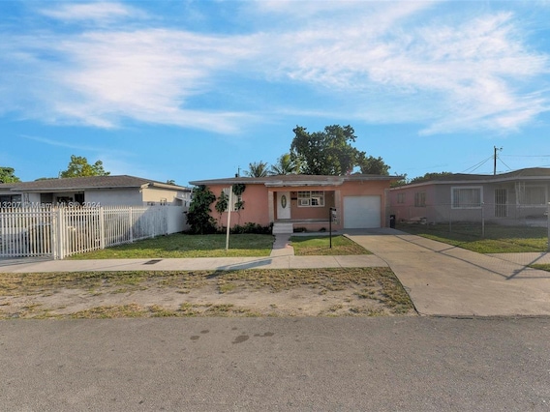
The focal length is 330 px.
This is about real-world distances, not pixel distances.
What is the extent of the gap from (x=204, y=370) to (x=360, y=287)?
161 inches

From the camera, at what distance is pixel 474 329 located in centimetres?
444

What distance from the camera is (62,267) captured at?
9.33m

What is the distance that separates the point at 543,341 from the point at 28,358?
245 inches

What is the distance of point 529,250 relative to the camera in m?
10.4

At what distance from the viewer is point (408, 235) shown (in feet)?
50.9

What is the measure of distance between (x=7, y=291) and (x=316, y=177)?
16689 mm

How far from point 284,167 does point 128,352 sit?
32686mm

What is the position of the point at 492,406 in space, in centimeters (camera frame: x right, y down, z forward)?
(183, 169, 268)

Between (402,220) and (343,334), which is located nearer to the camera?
(343,334)

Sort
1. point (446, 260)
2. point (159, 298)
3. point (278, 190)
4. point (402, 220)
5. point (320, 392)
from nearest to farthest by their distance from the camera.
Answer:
point (320, 392), point (159, 298), point (446, 260), point (278, 190), point (402, 220)

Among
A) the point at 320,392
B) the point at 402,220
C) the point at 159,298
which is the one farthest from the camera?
the point at 402,220

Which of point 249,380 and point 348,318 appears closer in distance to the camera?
point 249,380

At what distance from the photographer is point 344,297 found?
6.07 m

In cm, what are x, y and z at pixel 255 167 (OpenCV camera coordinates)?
(-224, -441, 3783)

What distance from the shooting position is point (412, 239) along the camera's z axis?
1390 centimetres

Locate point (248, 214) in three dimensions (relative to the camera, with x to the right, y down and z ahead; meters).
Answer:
(-1.54, 0.49, 19.26)

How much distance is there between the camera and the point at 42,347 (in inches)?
165

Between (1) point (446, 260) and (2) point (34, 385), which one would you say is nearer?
(2) point (34, 385)

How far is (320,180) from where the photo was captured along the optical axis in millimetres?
19927

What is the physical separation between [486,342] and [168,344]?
3.99m

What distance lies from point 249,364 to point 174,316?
2096 millimetres

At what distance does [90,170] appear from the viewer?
36.8 metres
